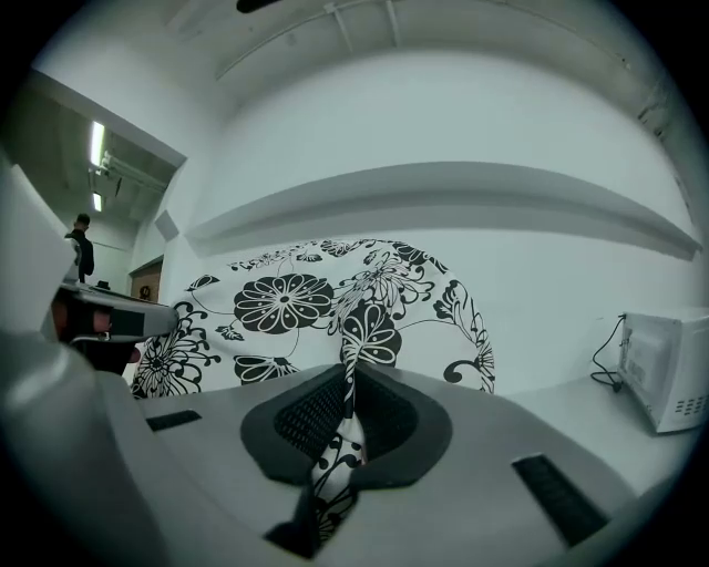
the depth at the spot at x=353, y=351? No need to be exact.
Depth: 106mm.
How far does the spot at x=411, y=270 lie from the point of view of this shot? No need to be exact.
Looks like 143mm.
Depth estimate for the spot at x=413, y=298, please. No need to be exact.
Maybe 130mm.
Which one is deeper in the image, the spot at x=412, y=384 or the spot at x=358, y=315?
the spot at x=358, y=315
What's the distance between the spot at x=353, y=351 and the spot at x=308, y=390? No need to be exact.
Estimated: 45mm.
